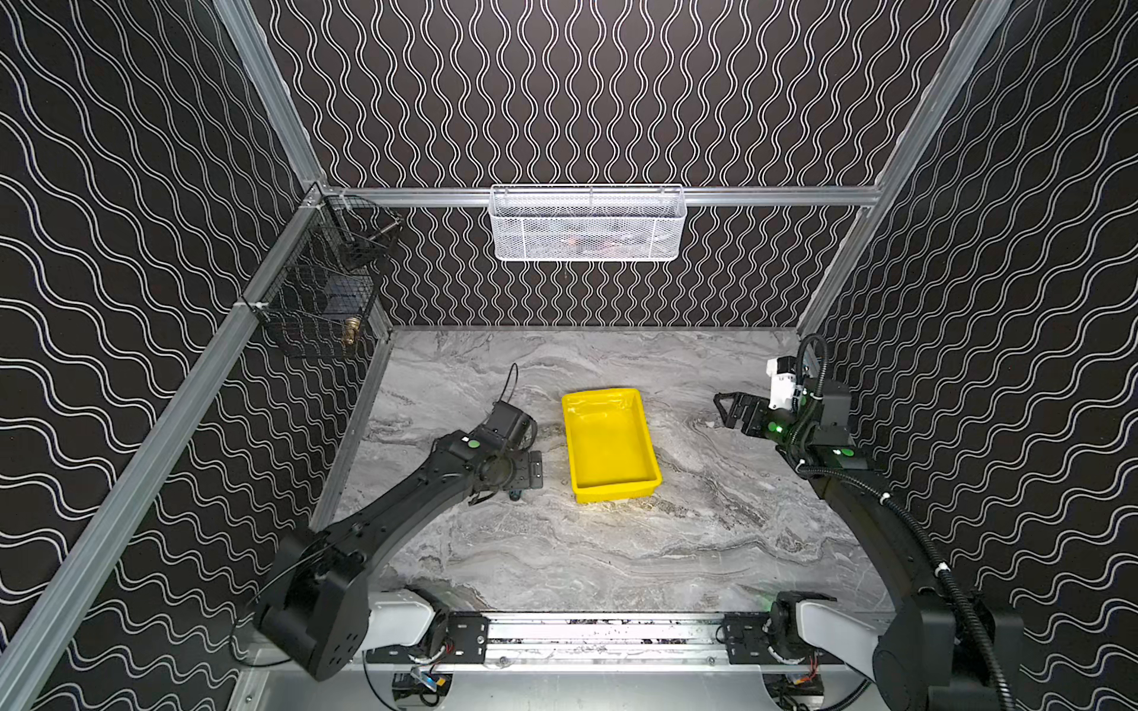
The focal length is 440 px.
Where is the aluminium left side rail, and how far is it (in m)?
(216, 385), 0.636 m
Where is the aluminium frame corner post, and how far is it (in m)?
(950, 63), 0.762 m
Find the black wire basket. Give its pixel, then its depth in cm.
(322, 292), 93.5 cm
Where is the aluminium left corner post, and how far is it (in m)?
(249, 40), 0.722 m
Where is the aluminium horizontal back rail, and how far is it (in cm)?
(331, 197), 92.8 cm
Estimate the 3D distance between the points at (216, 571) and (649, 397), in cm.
87.8
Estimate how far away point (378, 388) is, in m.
1.106
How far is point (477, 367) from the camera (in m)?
1.146
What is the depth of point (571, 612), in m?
0.794
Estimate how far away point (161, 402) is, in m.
0.587
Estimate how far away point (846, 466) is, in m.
0.576
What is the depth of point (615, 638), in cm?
77.2
